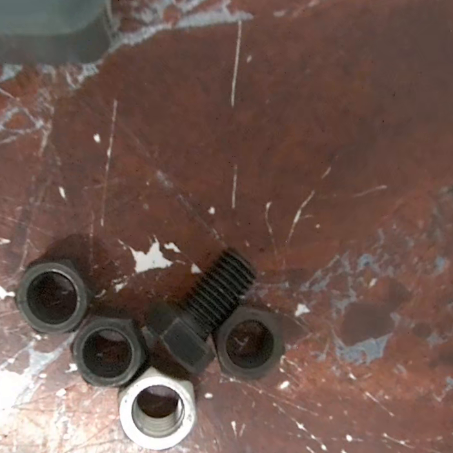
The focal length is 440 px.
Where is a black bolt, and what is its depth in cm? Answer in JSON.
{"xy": [179, 324], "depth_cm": 12.2}
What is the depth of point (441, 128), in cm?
13.4
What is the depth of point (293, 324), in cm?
14.4
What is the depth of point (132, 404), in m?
0.136
